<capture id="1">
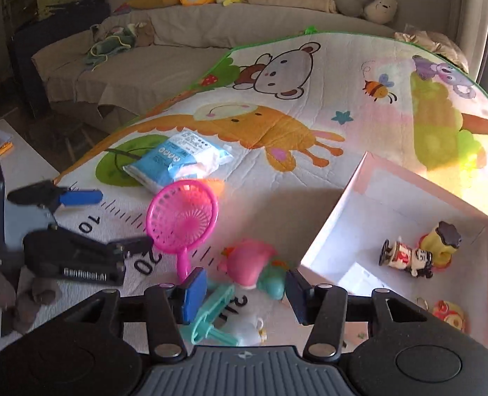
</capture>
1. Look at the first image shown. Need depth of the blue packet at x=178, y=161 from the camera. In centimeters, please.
31.1 cm.
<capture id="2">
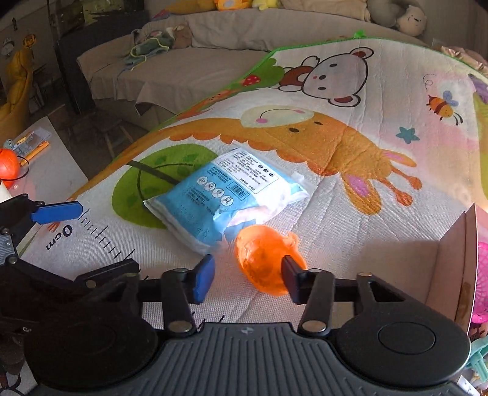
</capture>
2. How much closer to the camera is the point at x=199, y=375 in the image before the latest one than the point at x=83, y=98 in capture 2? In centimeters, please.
136.3 cm.
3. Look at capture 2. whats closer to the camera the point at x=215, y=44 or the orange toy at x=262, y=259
The orange toy at x=262, y=259.
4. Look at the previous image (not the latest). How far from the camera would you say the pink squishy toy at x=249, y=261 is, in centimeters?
22.4 cm.
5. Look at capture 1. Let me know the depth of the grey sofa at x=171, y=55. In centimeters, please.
122.3 cm.
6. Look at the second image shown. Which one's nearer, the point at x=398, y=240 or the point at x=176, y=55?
The point at x=398, y=240.
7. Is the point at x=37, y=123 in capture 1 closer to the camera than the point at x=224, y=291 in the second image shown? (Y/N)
N.
